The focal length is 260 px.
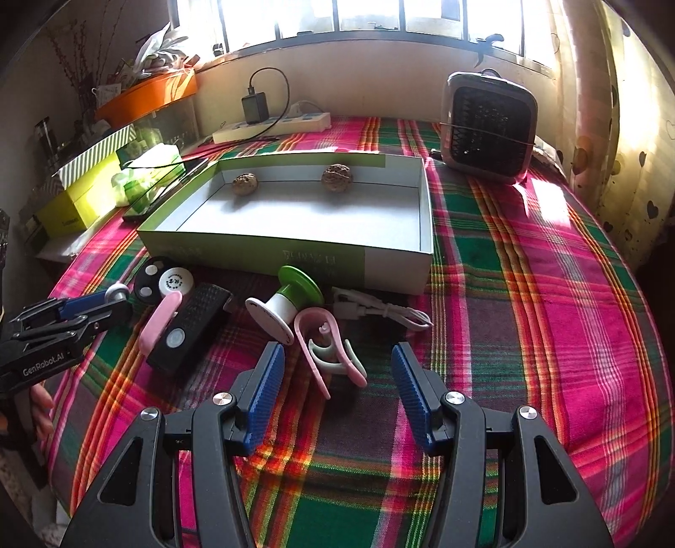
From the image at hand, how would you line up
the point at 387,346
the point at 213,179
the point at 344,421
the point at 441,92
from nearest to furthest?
the point at 344,421
the point at 387,346
the point at 213,179
the point at 441,92

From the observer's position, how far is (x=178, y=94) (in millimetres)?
390

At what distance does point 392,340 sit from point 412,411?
0.06 meters

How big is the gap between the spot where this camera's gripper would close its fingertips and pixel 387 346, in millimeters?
29

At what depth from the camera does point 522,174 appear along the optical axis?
0.759 ft

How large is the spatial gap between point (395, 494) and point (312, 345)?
0.277ft

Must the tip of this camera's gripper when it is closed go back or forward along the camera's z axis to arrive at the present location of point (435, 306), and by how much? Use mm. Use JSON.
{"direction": "forward", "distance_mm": 24}

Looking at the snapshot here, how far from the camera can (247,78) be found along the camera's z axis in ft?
1.48

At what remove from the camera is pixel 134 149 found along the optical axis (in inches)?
16.97

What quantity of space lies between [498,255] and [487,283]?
0.04 m

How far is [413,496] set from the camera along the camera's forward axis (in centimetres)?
8.3

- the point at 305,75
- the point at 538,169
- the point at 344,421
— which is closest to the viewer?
the point at 344,421

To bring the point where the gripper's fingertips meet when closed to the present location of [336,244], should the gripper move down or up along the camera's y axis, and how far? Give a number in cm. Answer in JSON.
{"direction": "up", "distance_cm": 5.7}

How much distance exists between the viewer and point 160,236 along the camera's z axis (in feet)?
0.58

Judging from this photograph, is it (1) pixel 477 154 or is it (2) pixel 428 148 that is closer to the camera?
(1) pixel 477 154

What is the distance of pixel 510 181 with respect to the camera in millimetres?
247

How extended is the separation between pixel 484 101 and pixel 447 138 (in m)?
0.07

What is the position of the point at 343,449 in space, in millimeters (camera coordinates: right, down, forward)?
(4, 78, 104)

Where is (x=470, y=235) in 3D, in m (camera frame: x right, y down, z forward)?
(0.114, -0.039, 0.195)

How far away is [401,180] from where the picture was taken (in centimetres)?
24.2

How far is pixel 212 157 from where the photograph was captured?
39.6 cm

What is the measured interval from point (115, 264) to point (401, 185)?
0.33 m

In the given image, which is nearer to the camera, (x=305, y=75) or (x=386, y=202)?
(x=386, y=202)

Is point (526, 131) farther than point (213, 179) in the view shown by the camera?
No

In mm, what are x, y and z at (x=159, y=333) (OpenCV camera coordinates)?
(-105, 30, 127)

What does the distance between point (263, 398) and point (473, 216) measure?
22.7 cm

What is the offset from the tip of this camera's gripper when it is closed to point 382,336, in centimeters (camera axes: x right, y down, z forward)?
(2.5, -0.6, 1.4)
